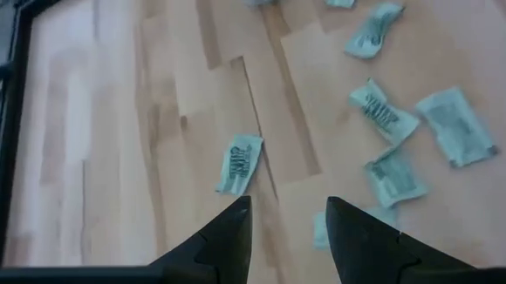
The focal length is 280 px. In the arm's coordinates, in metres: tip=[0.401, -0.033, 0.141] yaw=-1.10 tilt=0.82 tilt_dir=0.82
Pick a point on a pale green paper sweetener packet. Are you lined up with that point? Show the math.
Pale green paper sweetener packet: pixel (396, 185)
Where the gripper would land, going straight down: (334, 245)
Gap right in the image ≈ 0.052 m
Gap up in the image ≈ 0.041 m
Image right, in the arm's axes = (cos(yaw), sin(yaw)) = (cos(-1.10), sin(-1.10)) = (0.454, -0.891)
Image up, in the arm's axes = (-sin(yaw), cos(yaw)) = (0.891, 0.454)
Move = gap right × image right + gap up × image up = 0.052 × (0.454, -0.891) + 0.041 × (0.891, 0.454) = (0.060, -0.028) m
New position = tip + move = (0.401, -0.033) + (0.060, -0.028) = (0.461, -0.061) m
Distance to move = √(0.060² + (-0.028)²) = 0.066 m
Lined up (within 0.02 m)? 0.066 ≥ 0.02, so no
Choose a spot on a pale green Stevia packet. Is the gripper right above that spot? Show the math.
Pale green Stevia packet: pixel (396, 123)
Where the gripper would land, going straight down: (334, 245)
Gap right in the image ≈ 0.060 m
Gap up in the image ≈ 0.092 m
Image right, in the arm's axes = (cos(yaw), sin(yaw)) = (cos(-1.10), sin(-1.10)) = (0.454, -0.891)
Image up, in the arm's axes = (-sin(yaw), cos(yaw)) = (0.891, 0.454)
Move = gap right × image right + gap up × image up = 0.060 × (0.454, -0.891) + 0.092 × (0.891, 0.454) = (0.109, -0.012) m
New position = tip + move = (0.401, -0.033) + (0.109, -0.012) = (0.510, -0.045) m
Distance to move = √(0.109² + (-0.012)²) = 0.110 m
Lined up (within 0.02 m)? 0.110 ≥ 0.02, so no
